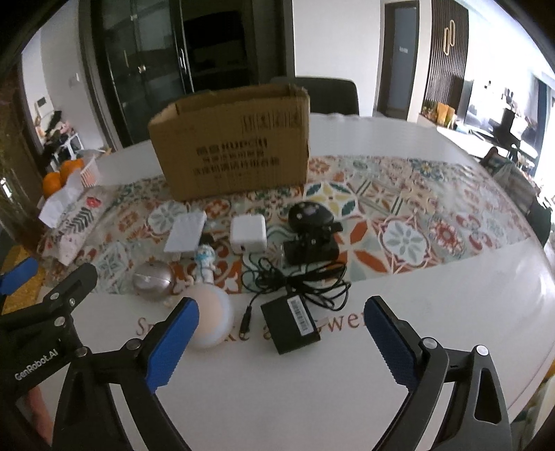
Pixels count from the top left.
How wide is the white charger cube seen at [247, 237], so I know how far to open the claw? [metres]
0.043 metres

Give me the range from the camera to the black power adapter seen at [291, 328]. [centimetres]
18.1 centimetres

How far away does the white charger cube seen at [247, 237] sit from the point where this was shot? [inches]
10.0 inches

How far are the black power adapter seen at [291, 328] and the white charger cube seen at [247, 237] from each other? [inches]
4.7 inches

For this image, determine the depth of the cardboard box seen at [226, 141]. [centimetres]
26.8 centimetres

